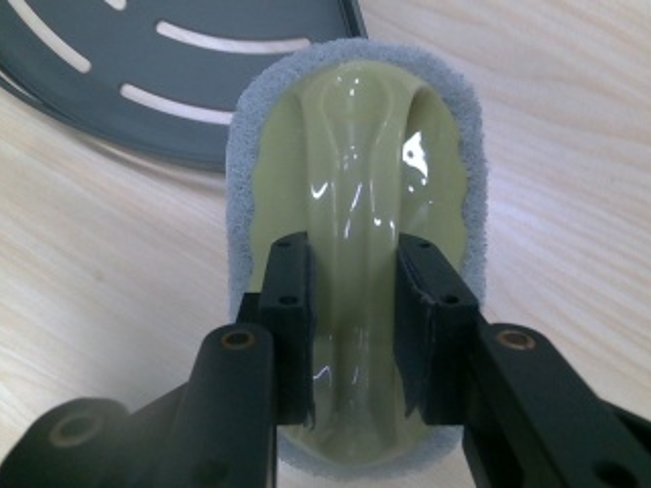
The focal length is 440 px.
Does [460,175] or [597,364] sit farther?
[597,364]

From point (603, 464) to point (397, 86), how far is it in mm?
82

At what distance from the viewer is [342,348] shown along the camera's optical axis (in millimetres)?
96

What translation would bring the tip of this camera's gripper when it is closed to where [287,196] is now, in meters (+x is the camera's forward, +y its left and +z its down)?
(0.004, 0.015, -0.019)

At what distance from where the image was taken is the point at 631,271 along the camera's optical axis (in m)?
0.240

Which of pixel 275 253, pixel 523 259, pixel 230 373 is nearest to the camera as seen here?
pixel 230 373

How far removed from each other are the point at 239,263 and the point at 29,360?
197 millimetres

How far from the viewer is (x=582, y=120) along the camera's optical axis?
0.240m

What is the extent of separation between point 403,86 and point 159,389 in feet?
0.719

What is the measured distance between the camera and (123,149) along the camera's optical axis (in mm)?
245

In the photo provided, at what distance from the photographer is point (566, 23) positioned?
0.240 meters

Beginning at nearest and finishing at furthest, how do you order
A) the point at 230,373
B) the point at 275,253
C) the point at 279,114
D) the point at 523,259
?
1. the point at 230,373
2. the point at 275,253
3. the point at 279,114
4. the point at 523,259

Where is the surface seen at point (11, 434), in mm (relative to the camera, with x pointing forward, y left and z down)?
(252, 185, 112)

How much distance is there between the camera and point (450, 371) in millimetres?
79

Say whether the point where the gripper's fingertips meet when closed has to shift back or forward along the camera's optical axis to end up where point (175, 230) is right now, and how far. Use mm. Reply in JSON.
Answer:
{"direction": "forward", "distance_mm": 133}

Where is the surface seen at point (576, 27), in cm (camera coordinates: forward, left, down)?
(23.9, -13.4, -11.6)

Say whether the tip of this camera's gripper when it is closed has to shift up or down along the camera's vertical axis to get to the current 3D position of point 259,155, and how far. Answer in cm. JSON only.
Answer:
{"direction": "up", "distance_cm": 3.1}

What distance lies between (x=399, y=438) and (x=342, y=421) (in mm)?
14

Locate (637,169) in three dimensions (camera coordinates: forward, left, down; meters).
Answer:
(0.239, -0.166, -0.040)

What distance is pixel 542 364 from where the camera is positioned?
6.6 centimetres

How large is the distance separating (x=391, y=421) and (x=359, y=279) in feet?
0.108

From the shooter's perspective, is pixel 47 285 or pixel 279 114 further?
pixel 47 285

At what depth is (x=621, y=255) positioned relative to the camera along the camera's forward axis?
0.786 feet

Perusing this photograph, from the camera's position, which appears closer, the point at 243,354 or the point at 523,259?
the point at 243,354

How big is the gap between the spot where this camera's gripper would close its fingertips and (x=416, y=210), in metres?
0.025

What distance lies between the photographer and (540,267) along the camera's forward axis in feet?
0.790

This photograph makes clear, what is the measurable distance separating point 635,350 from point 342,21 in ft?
0.778
